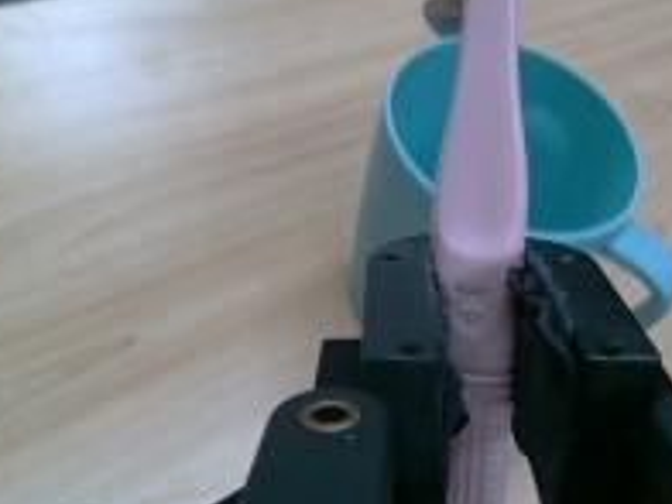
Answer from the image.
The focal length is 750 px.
Q: From the camera's viewpoint, is point [622, 334] closer in than point [581, 186]?
A: Yes.
Q: So how far away from us is point [87, 173] in this picture?
A: 324 millimetres.
Q: Distance from camera: which is greater, point [663, 252] or point [618, 457]?
A: Point [663, 252].
